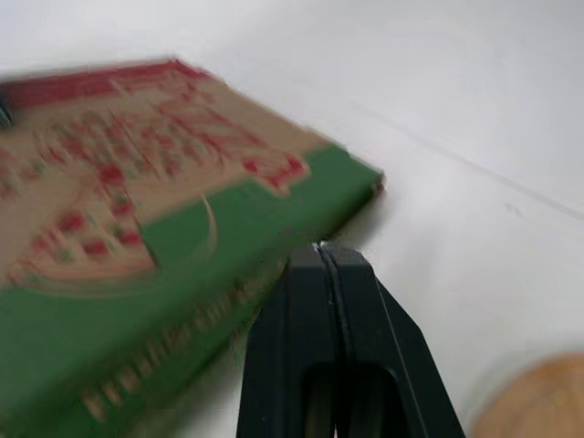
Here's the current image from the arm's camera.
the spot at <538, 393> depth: 17.5 centimeters
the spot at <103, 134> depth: 20.1 centimeters
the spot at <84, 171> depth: 17.5 centimeters
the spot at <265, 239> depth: 15.5 centimeters
